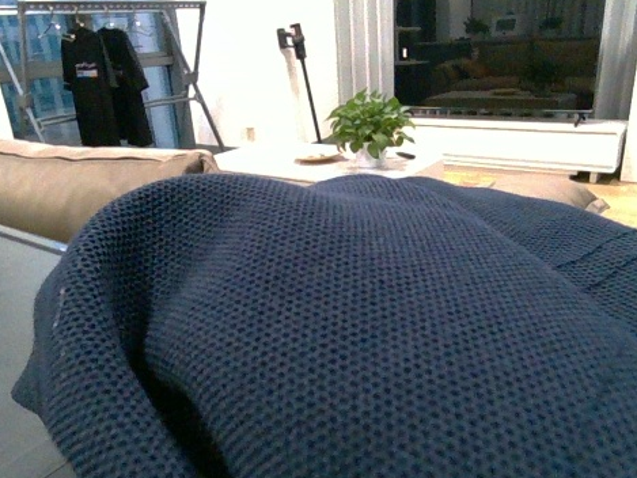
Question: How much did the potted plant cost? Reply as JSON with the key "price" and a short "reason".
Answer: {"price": null, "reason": "The photo does not show what the plant cost."}

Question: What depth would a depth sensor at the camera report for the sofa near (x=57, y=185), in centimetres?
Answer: 81.9 centimeters

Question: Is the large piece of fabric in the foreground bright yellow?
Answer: No, the fabric in the foreground is dark blue.

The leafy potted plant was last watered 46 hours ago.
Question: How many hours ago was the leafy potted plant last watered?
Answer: The leafy potted plant was last watered 46 hours ago.

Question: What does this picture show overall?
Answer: A dark blue textured cloth fills the foreground of a bright living space, with a leafy potted plant, tan cushioned furniture and a rack of dark clothes behind it.

